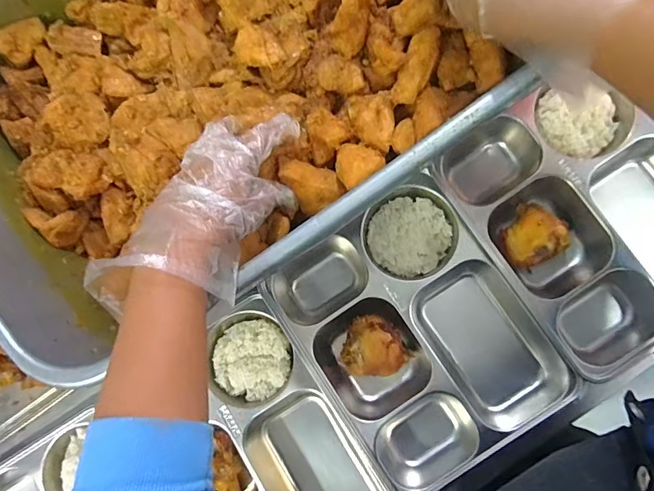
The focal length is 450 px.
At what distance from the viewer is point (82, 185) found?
0.49 meters

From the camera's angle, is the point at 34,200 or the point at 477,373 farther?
the point at 34,200

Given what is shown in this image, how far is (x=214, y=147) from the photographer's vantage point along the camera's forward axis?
387 mm

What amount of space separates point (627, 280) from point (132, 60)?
1.895ft

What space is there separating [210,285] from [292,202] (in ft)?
0.44

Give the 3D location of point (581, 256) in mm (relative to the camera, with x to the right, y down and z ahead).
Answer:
(267, 12, 460)

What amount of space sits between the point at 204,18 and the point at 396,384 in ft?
1.50

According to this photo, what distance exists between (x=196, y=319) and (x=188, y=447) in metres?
0.08

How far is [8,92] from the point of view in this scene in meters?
0.55

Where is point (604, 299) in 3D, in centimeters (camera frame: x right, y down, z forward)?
(30.0, 5.9, 47.1)

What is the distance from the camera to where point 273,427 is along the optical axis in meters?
0.49

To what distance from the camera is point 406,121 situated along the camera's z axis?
0.45 m

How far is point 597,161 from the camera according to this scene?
1.436 feet

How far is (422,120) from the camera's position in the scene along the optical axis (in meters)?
0.43

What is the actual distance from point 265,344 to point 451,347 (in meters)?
0.20

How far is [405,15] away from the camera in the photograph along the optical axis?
0.44m

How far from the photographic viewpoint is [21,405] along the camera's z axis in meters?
0.54

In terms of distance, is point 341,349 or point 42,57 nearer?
point 341,349

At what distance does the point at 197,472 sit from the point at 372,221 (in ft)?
0.96

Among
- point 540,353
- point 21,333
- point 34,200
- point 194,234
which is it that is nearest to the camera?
point 194,234

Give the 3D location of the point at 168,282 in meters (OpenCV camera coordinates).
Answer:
(-0.109, 0.026, 0.317)

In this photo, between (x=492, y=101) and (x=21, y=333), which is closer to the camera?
(x=492, y=101)

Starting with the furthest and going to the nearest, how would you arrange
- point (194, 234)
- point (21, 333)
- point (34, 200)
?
1. point (34, 200)
2. point (21, 333)
3. point (194, 234)
